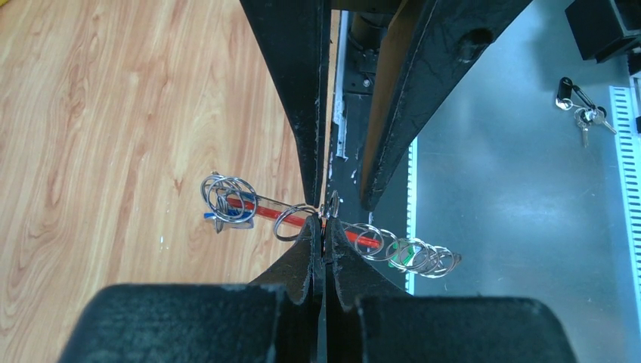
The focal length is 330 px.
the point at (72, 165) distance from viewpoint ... 43.9 cm
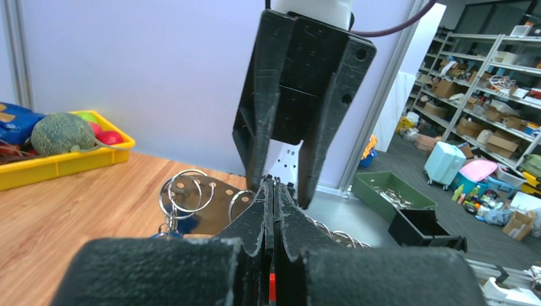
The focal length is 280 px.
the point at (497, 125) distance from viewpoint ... 395.2 cm
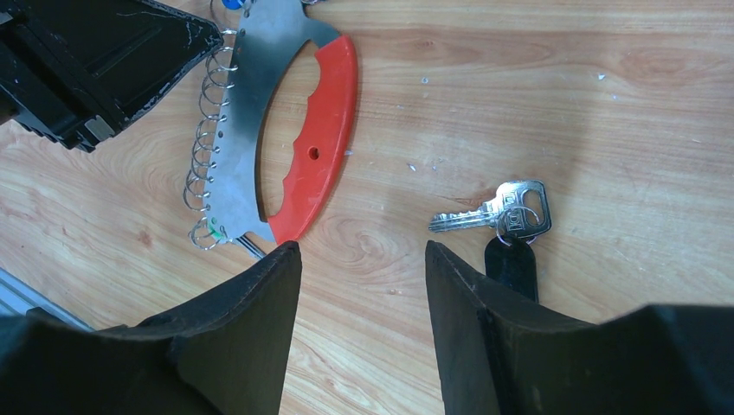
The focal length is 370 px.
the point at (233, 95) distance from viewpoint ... 22.1 cm
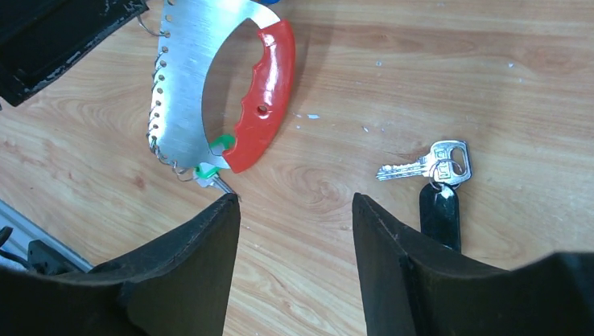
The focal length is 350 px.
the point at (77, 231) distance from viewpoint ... 39.8 cm
